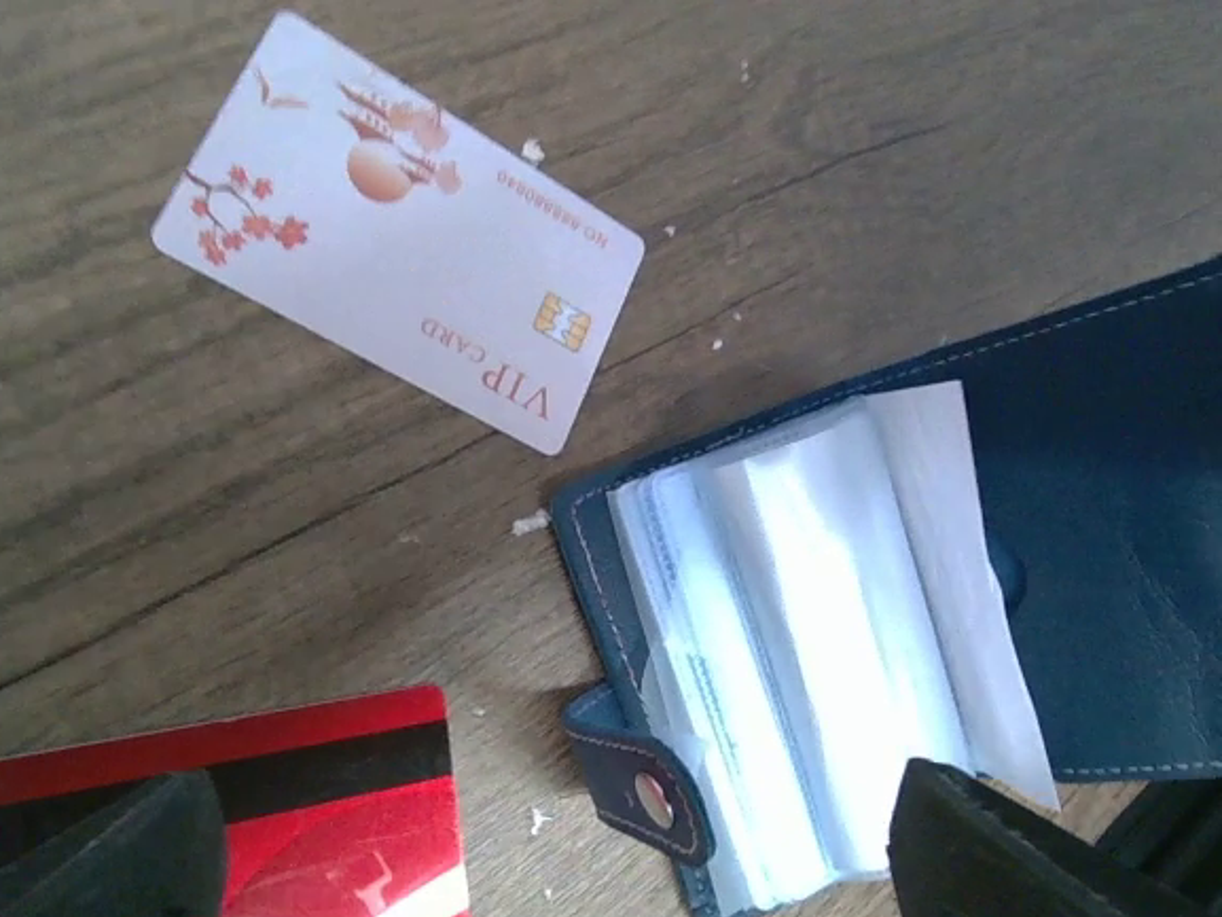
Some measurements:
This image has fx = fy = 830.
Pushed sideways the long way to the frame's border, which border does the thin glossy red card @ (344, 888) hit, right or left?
right
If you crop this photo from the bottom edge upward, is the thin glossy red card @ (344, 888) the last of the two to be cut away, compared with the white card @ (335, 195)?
no
